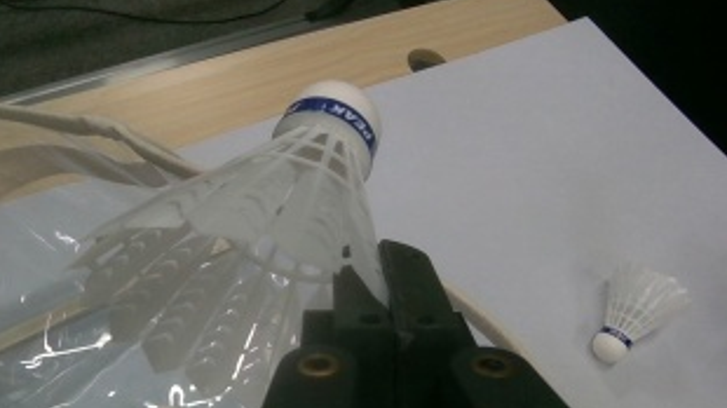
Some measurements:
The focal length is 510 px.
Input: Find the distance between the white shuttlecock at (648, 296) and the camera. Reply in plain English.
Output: Measured from the camera, the white shuttlecock at (648, 296) is 0.403 meters away.
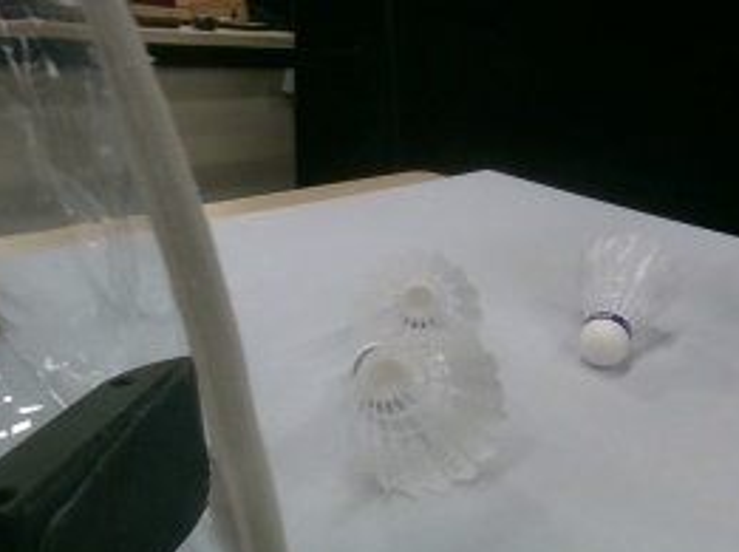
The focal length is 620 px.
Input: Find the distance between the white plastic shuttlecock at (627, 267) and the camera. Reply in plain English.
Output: Measured from the camera, the white plastic shuttlecock at (627, 267) is 0.346 meters away.
